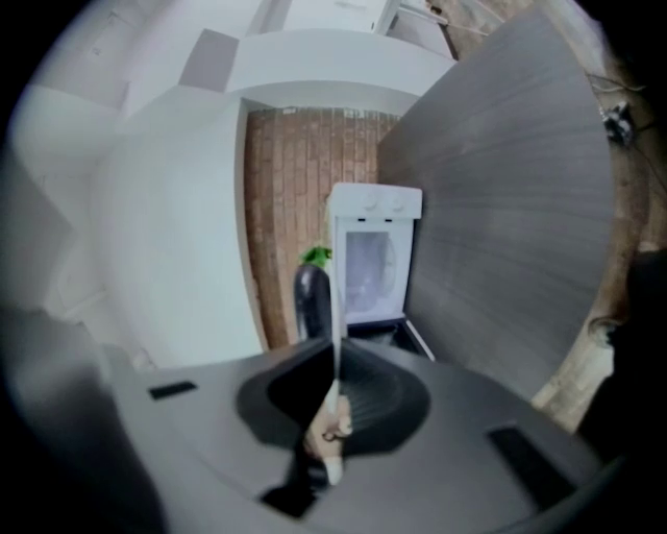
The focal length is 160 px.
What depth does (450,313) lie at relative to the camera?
30.6cm

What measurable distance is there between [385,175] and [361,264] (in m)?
0.410

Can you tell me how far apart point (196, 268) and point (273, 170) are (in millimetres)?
628

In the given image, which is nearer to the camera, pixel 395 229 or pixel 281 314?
pixel 395 229

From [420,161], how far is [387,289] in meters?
0.427

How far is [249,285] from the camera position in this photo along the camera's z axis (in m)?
0.736

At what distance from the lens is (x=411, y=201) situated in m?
0.377

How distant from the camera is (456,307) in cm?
28.8

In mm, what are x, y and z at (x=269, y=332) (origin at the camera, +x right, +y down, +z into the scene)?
(-433, 443, 925)

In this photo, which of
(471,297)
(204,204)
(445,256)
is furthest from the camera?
(204,204)

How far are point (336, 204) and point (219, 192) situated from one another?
0.573m

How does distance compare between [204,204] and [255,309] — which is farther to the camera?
[255,309]

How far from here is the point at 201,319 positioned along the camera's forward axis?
2.382 ft

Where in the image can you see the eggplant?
[312, 297]

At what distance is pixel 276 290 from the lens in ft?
2.781

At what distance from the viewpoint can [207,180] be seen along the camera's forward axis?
53.5cm

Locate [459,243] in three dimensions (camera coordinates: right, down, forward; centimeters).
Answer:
(26.0, -4.3, 28.1)

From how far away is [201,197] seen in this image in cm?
55.2

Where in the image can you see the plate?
(335,367)
